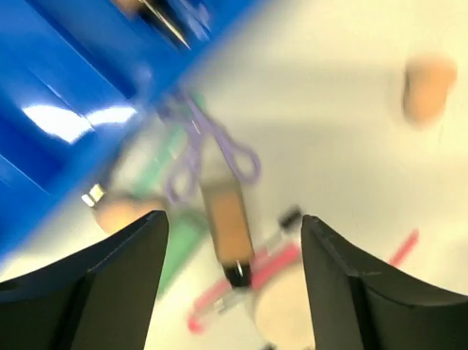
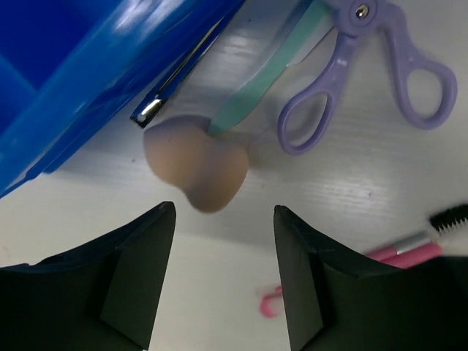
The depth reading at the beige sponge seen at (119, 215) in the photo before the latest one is 29 cm.
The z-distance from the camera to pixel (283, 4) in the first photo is 31 cm.
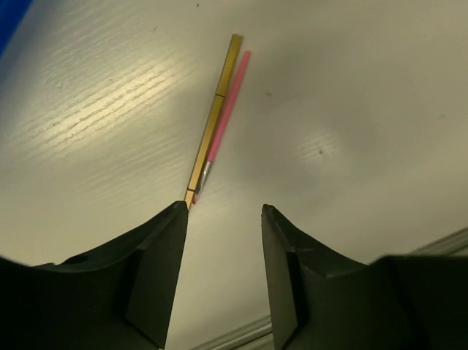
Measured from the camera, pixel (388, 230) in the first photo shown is 36 cm away.
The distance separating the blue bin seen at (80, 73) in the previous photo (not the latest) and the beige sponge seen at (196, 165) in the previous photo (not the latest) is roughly 7 cm.
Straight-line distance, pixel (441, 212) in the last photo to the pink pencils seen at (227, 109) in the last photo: 21 cm.
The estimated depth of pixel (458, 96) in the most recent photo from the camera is 22 cm.
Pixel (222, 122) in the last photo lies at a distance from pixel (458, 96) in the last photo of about 18 cm.
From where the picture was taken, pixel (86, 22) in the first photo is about 29 cm away.
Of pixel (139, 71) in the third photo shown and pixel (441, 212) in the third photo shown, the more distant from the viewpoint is pixel (441, 212) in the third photo shown.
